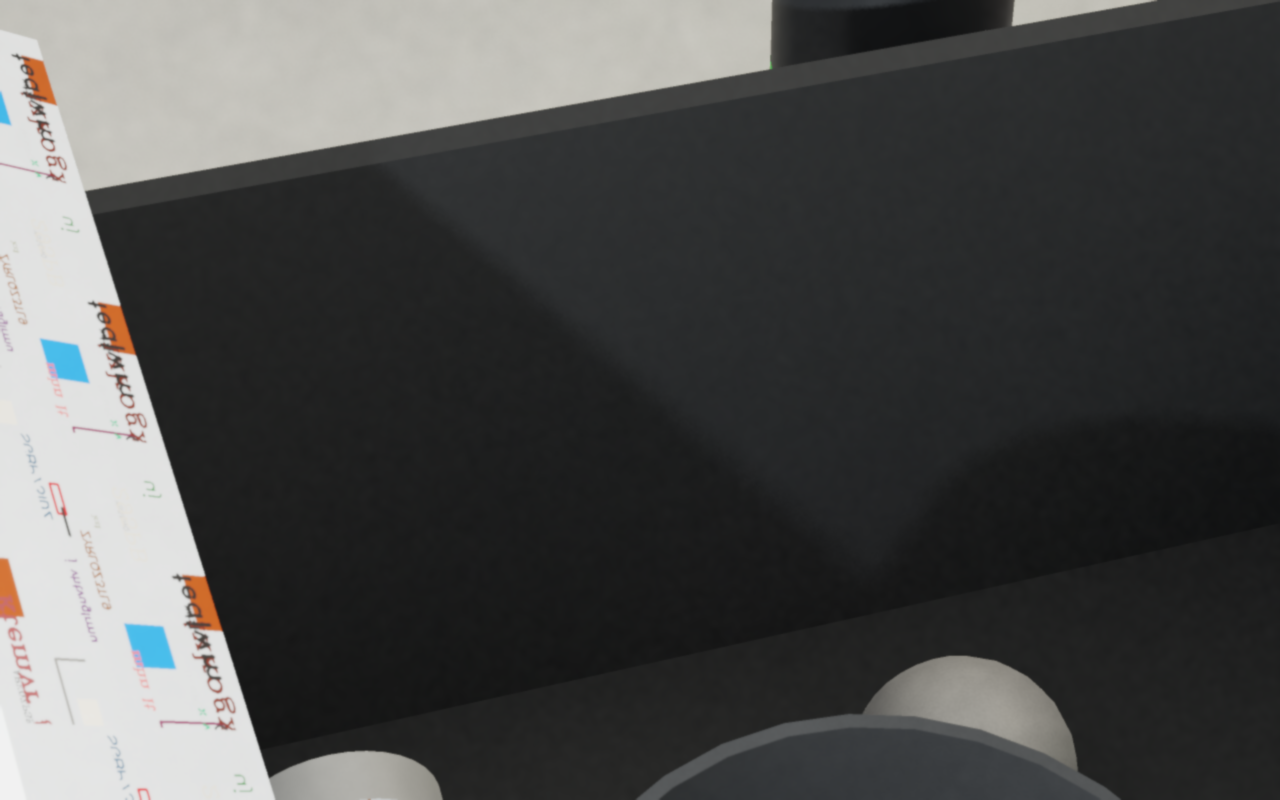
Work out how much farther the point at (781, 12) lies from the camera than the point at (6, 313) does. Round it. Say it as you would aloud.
thirty centimetres
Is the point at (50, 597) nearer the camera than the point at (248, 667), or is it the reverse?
the point at (50, 597)
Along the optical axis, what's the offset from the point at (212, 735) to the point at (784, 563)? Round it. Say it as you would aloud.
thirty-five centimetres
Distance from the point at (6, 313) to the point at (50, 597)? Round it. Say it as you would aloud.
six centimetres
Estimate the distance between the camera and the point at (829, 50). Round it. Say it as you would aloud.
eighty centimetres
